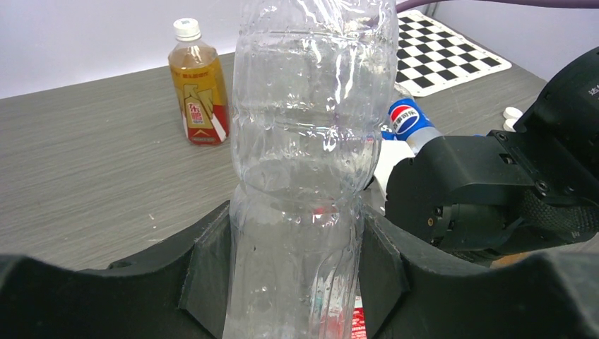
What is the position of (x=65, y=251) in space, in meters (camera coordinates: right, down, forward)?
(-0.284, 0.098, 0.366)

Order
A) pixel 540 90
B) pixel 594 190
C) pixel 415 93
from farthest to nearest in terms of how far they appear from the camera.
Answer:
1. pixel 540 90
2. pixel 415 93
3. pixel 594 190

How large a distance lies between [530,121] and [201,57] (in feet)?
1.181

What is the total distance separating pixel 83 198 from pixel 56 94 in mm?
277

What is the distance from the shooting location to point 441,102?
612 millimetres

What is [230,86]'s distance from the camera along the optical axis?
60.2 centimetres

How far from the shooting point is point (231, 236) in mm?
125

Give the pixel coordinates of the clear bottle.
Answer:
[307, 127]

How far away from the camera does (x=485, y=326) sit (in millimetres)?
47

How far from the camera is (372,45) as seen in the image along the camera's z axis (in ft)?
0.310

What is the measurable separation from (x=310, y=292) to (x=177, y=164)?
0.408 m

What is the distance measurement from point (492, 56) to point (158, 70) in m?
0.784

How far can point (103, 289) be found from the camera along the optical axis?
4.7 centimetres

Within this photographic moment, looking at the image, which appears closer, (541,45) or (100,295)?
(100,295)

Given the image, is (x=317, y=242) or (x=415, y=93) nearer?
(x=317, y=242)

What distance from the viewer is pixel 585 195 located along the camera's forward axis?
15.1 cm

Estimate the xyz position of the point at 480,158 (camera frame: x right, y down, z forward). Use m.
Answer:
(0.094, -0.006, 0.157)

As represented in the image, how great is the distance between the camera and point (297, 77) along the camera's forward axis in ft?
0.303
